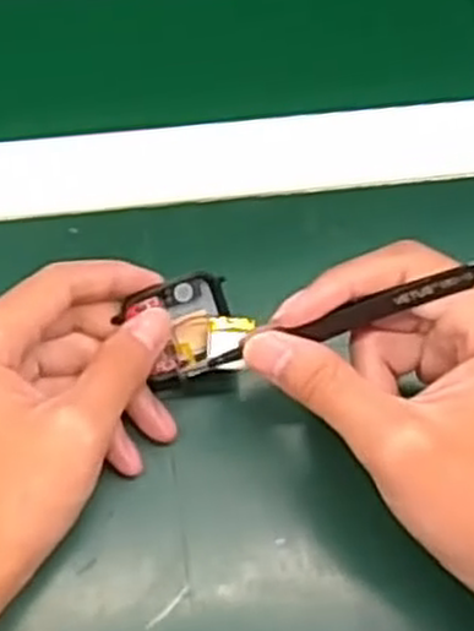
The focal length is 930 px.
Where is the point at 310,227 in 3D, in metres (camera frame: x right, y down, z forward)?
(0.034, -0.041, 0.434)

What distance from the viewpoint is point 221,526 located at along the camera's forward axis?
388 millimetres

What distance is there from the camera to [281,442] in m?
0.40

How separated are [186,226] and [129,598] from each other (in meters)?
0.17

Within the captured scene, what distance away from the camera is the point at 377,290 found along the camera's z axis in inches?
12.86

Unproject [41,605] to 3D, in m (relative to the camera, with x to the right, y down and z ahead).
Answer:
(-0.079, 0.116, 0.375)

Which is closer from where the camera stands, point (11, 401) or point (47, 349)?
point (11, 401)

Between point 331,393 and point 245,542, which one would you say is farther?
point 245,542

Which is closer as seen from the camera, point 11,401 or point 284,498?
point 11,401

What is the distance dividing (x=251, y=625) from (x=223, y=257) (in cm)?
15.7

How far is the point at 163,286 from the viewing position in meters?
0.38

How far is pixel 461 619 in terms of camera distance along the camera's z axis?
1.246ft

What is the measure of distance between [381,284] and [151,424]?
114mm

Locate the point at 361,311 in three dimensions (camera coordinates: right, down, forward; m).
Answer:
(0.043, -0.002, 0.331)

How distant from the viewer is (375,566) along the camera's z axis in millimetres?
384

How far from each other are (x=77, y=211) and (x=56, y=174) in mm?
21

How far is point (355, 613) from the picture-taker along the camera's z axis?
38.1cm

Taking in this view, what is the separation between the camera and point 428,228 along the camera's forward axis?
0.44 m

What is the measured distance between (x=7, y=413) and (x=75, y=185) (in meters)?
0.15

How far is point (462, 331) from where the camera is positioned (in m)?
0.32

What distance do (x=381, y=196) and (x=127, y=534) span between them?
19.4 centimetres
